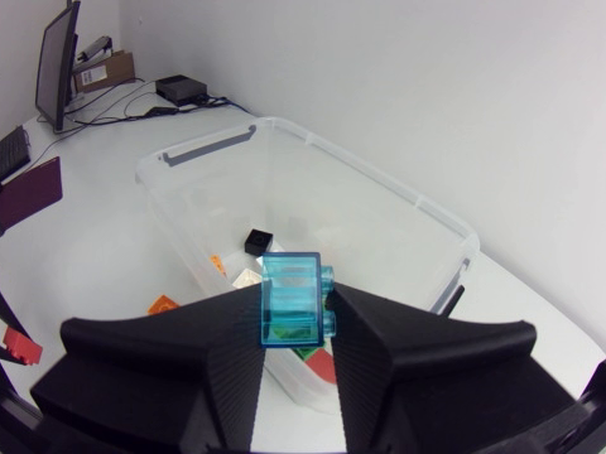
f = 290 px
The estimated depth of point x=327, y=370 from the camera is 19 cm.
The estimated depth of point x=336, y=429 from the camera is 24 cm.
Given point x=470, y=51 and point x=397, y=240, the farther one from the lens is point x=470, y=51.
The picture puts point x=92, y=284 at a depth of 33 cm.
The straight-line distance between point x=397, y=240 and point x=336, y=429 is 21 cm.
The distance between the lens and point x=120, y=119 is 73 cm.
